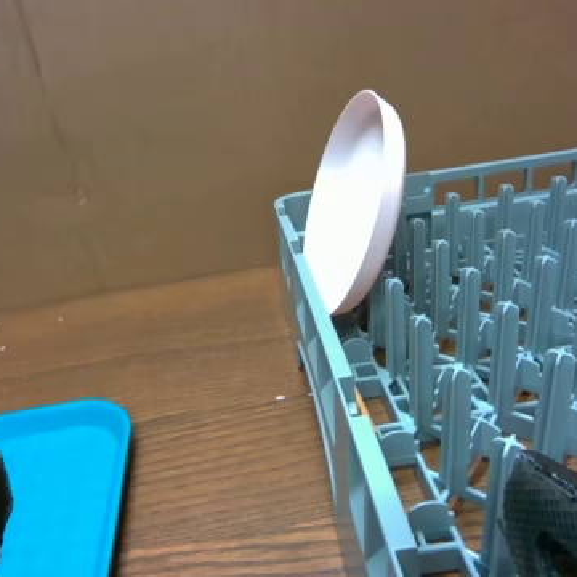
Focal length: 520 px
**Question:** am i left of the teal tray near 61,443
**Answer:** nope

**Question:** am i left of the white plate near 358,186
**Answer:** yep

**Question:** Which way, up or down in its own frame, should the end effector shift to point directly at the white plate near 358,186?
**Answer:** The gripper should go down.

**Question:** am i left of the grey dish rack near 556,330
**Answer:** yep

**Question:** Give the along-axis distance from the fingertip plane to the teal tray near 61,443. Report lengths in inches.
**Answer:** 9.3 inches in the pointing direction.

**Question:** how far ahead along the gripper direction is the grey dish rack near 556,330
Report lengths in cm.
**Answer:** Around 27.6 centimeters to go.

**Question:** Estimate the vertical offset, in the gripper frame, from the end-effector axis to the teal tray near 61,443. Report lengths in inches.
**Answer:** You'd move 7.9 inches down.

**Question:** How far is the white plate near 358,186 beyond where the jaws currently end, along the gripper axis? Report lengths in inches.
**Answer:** It's 15.0 inches.

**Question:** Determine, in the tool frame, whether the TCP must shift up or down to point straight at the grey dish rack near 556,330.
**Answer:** You'd move down.

